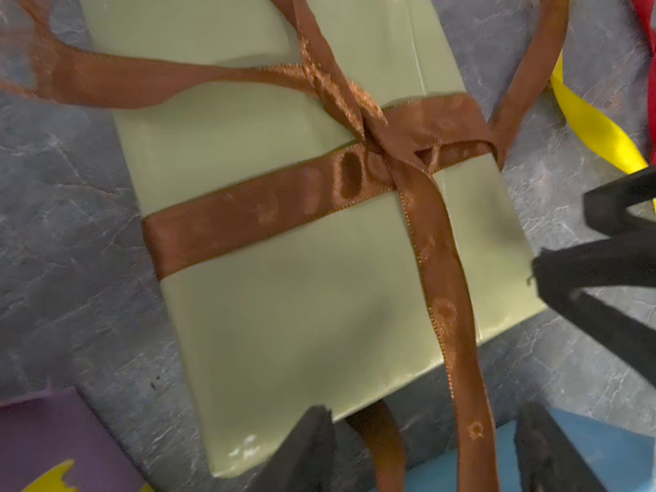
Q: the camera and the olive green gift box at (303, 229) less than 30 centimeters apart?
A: Yes.
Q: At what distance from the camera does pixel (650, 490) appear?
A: 11.8 centimeters.
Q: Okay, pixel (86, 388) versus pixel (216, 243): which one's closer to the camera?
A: Pixel (216, 243).
